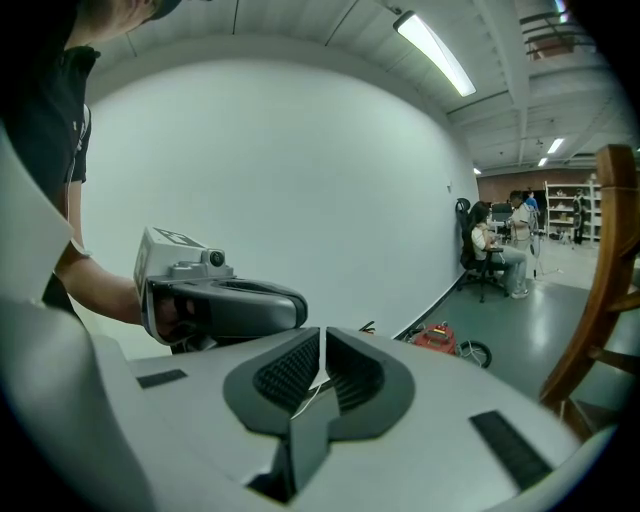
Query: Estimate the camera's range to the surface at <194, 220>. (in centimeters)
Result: 48.3 cm.
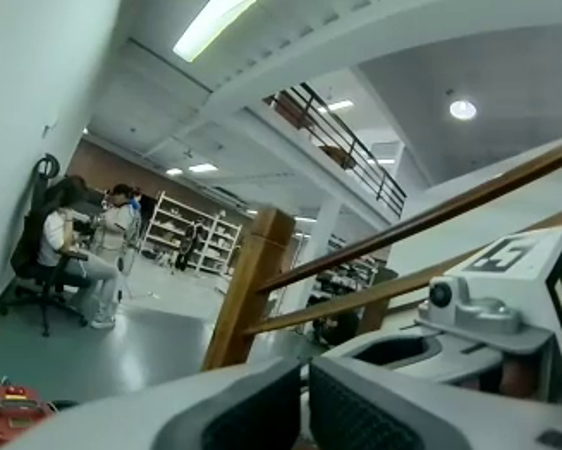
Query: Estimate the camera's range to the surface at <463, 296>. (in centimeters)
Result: 13.7 cm.
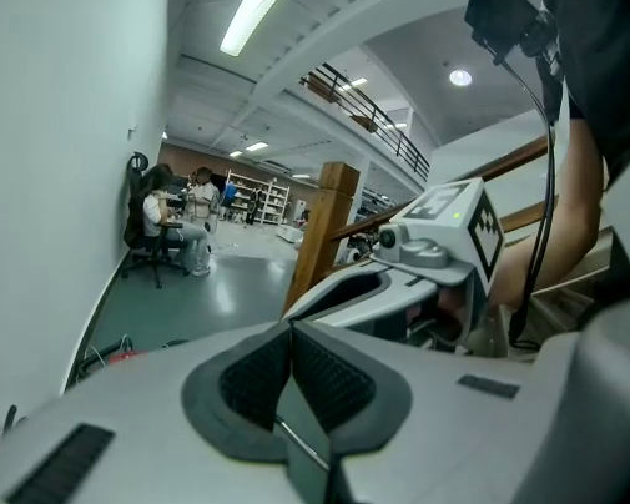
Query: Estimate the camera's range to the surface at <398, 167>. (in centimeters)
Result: 436.2 cm.
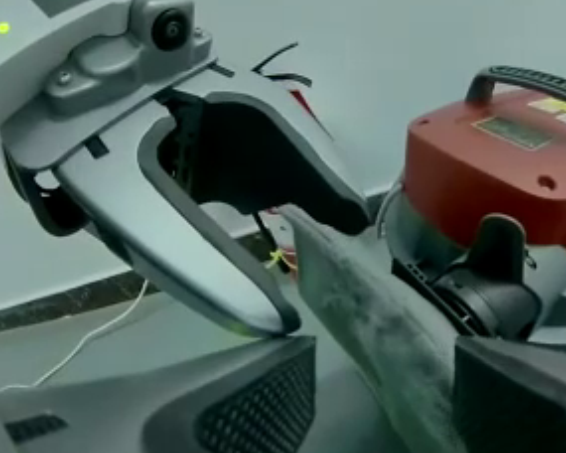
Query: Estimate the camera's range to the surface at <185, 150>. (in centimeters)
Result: 15.8 cm.
